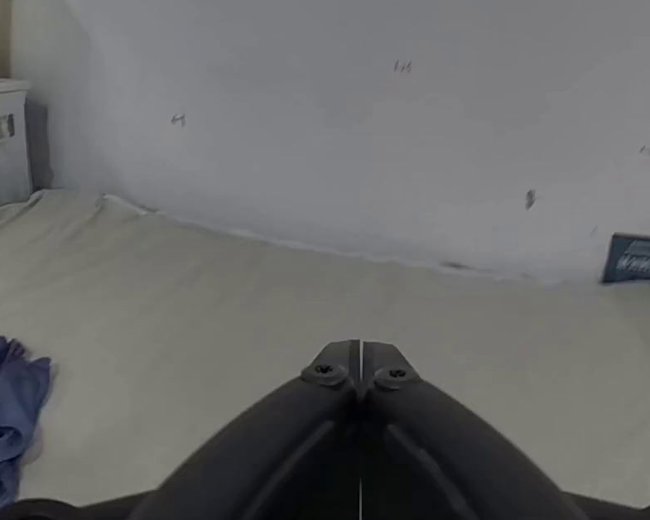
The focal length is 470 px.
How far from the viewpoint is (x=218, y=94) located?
47.44 inches

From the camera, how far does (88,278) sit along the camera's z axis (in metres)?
0.902

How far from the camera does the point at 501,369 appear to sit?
2.392ft

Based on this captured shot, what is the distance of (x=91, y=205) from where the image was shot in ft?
4.088

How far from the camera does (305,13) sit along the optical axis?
1.040 metres

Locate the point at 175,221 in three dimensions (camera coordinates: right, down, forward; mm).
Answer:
(-403, -92, 1231)

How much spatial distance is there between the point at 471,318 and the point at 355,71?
63.0cm

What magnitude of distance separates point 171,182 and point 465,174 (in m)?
0.853

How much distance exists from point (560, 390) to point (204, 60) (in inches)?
45.01

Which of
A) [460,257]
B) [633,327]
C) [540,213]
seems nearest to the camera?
[633,327]

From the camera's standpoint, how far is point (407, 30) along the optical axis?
0.981 metres

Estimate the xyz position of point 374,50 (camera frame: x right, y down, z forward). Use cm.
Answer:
(11.5, -48.9, 102.5)

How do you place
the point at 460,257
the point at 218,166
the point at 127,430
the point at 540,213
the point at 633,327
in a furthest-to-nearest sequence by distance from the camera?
the point at 218,166 → the point at 460,257 → the point at 540,213 → the point at 633,327 → the point at 127,430

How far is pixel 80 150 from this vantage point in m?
1.472

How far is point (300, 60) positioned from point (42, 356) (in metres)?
0.874

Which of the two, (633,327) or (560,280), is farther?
(560,280)

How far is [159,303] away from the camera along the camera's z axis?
85.8cm

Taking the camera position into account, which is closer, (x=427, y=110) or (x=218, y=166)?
(x=427, y=110)

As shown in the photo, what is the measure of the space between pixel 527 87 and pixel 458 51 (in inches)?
7.11

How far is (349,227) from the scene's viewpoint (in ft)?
4.001

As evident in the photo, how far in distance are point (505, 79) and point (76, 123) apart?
1.366 m

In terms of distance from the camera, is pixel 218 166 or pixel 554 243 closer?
pixel 554 243

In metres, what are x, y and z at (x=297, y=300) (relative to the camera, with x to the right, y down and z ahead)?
(-0.053, 0.081, 0.920)
